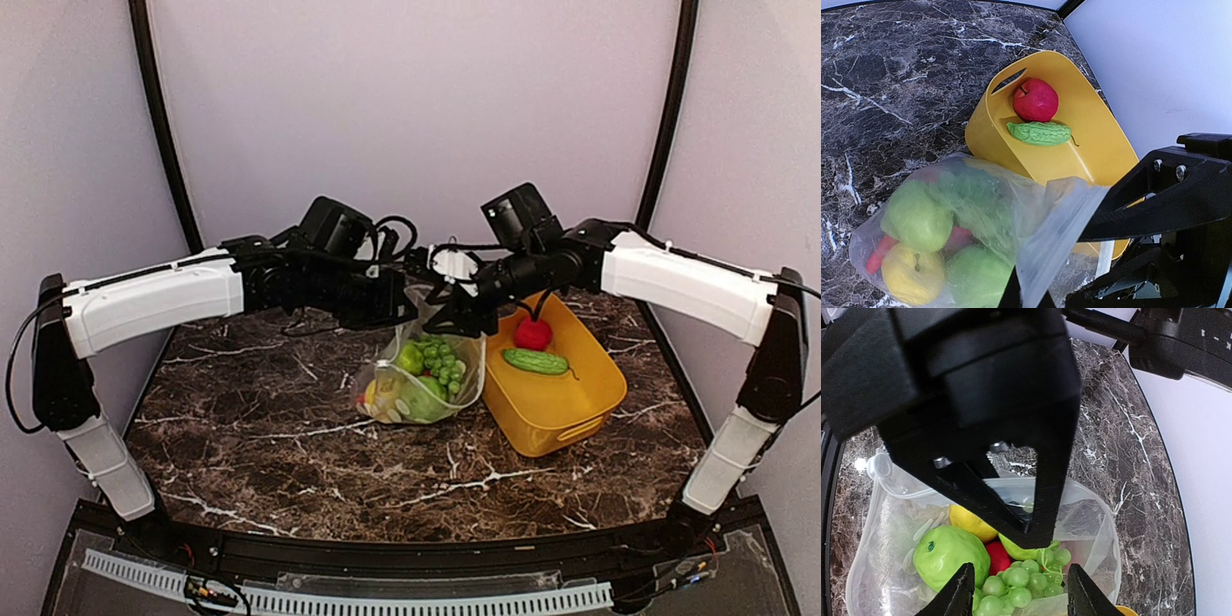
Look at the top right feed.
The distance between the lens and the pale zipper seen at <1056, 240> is 8.5 centimeters.
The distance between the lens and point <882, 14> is 29.6 centimeters.
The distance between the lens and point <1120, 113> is 63.7 centimeters.
